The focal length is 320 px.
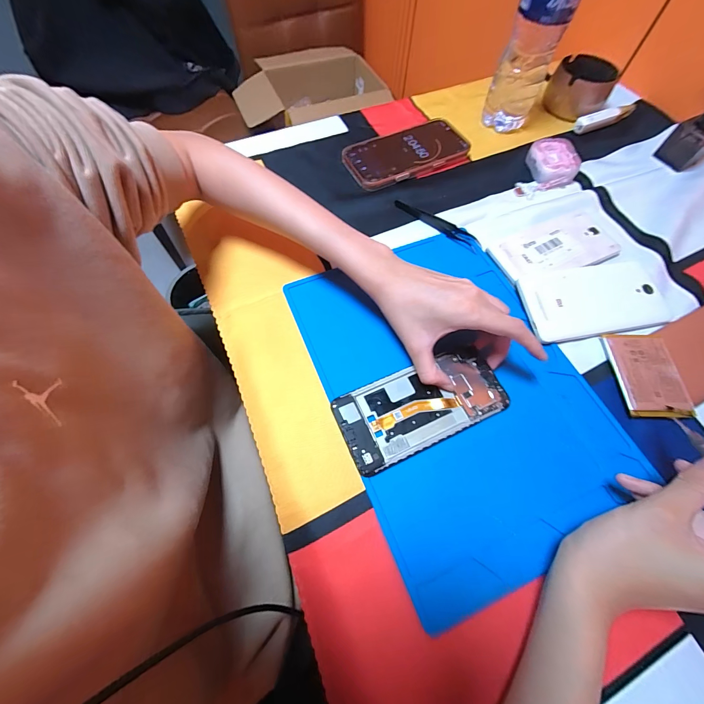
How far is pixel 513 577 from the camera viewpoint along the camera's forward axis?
0.236 meters

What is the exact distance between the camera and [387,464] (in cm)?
26.6

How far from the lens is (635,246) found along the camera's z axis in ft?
1.234

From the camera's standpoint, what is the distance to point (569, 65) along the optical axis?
1.561 ft

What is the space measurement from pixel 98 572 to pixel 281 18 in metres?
1.409

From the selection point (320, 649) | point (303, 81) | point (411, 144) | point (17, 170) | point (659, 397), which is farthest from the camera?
point (303, 81)

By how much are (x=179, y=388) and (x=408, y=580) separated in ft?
0.858

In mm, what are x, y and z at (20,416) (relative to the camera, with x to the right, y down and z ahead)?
(-182, 35, 178)

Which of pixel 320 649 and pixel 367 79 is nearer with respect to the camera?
pixel 320 649

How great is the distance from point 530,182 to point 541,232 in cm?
10.3

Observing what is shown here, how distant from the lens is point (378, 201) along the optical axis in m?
0.407

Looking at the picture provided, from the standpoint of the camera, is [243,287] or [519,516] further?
[243,287]

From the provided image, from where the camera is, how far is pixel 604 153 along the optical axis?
0.456 metres

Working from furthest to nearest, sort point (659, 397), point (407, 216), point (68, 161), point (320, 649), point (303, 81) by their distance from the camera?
point (303, 81)
point (407, 216)
point (659, 397)
point (320, 649)
point (68, 161)

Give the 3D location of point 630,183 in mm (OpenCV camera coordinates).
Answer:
(373, -226, 434)

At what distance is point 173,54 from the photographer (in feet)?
3.255

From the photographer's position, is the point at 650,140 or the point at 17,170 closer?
the point at 17,170

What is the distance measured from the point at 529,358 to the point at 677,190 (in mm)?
355

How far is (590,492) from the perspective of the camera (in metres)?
0.264

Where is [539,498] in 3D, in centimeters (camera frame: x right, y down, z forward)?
(15.3, 12.0, 26.3)

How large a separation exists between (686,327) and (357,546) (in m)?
0.392

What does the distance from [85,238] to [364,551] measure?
0.291 metres

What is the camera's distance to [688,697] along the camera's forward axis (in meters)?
0.211
